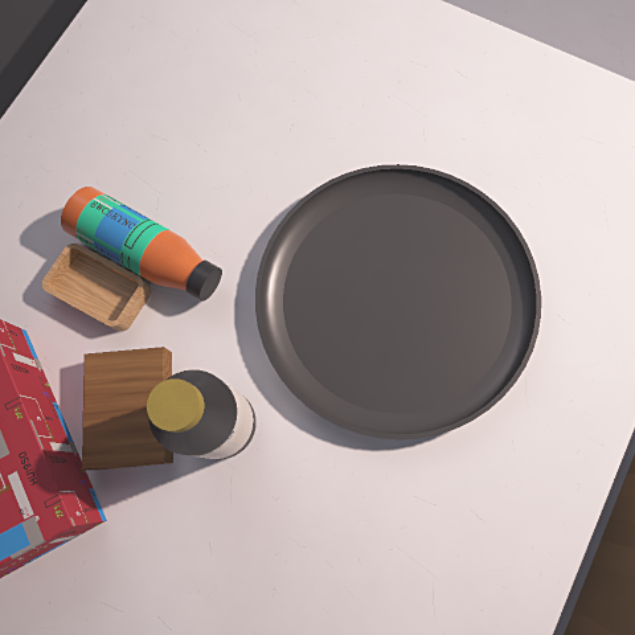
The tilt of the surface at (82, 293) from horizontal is 0 deg.
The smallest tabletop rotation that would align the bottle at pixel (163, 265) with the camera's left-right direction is 31 deg.
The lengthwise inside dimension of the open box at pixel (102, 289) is 7 centimeters.
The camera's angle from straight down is 15 deg.
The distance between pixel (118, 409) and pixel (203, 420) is 13 centimeters.
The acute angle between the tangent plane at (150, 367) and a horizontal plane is 0 deg.
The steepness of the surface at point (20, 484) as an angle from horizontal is 0 deg.
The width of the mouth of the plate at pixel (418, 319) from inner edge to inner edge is 22 centimeters.
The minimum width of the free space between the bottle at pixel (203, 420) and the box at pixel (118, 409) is 1 centimeter.
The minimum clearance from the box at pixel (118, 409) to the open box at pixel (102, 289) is 2 centimeters.
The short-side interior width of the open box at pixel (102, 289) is 4 centimeters.
